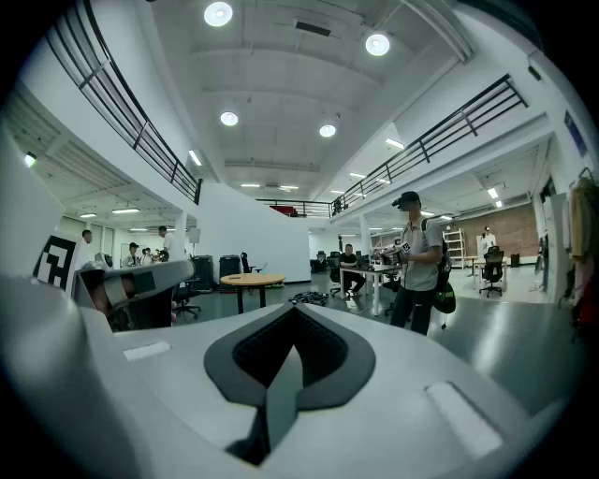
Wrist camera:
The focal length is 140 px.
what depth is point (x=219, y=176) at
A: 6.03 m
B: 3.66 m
A
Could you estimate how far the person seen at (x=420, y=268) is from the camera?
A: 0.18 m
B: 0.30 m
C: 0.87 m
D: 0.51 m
C
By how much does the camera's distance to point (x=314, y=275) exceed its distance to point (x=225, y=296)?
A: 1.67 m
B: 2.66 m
B
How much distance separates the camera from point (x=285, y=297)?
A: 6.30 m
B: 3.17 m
B
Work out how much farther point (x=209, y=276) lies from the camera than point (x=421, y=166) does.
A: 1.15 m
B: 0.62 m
A
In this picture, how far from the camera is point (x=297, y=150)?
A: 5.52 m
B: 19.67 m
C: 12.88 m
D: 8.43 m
A
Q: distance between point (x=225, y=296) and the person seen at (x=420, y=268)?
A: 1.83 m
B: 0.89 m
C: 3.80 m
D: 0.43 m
C
